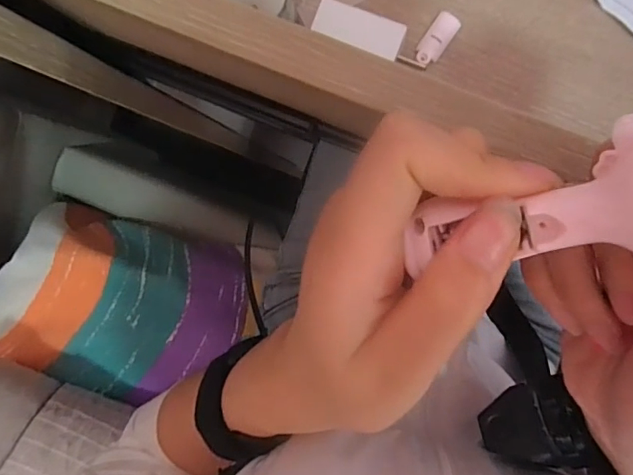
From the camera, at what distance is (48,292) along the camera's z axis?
50.9 centimetres

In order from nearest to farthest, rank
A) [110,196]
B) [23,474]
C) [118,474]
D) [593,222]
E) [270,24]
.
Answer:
[593,222]
[270,24]
[118,474]
[23,474]
[110,196]

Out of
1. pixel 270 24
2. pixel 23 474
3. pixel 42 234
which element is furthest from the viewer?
pixel 42 234

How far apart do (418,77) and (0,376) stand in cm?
44.9

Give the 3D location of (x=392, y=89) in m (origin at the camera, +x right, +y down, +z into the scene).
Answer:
(0.028, -0.053, 0.158)

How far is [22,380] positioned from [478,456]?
15.95 inches

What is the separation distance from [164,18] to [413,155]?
4.49 inches

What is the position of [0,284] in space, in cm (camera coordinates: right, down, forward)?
(-33.1, 4.8, 52.6)

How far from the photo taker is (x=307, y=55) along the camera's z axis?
161 mm

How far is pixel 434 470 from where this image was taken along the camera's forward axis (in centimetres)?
19.9

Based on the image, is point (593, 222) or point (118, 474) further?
point (118, 474)

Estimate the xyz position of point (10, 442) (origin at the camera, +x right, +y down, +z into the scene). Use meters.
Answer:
(-0.241, 0.161, 0.404)

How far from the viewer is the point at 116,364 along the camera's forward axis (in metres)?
0.50

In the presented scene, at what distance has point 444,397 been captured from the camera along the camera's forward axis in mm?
266

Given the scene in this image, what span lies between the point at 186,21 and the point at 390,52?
9.8cm

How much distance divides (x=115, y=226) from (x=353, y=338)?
0.55 m

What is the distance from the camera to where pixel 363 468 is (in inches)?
7.77

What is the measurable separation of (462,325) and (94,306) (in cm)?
48.0

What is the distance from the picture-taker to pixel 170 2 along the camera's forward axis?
0.17 meters

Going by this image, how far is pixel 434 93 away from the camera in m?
0.16

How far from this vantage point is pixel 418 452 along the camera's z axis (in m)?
0.21

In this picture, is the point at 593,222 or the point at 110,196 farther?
the point at 110,196

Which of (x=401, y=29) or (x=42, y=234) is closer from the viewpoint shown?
(x=401, y=29)
